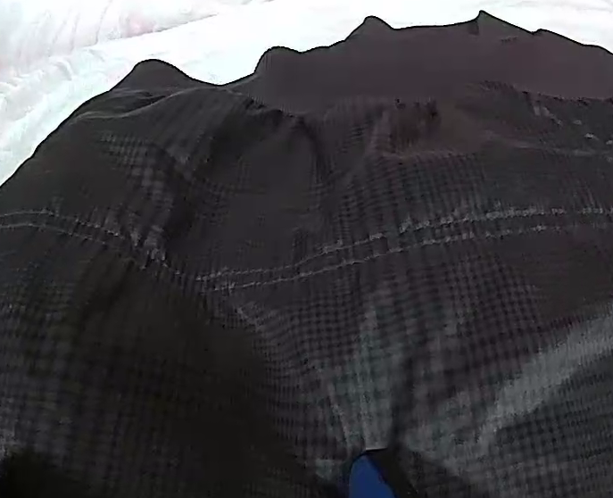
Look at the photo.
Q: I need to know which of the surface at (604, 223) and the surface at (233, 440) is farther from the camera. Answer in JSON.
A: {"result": "surface at (604, 223)"}
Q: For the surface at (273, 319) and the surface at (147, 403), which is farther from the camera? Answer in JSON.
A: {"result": "surface at (273, 319)"}
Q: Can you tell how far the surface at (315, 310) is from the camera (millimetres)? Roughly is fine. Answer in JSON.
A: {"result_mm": 150}
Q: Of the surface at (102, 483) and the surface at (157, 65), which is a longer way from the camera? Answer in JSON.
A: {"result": "surface at (157, 65)"}
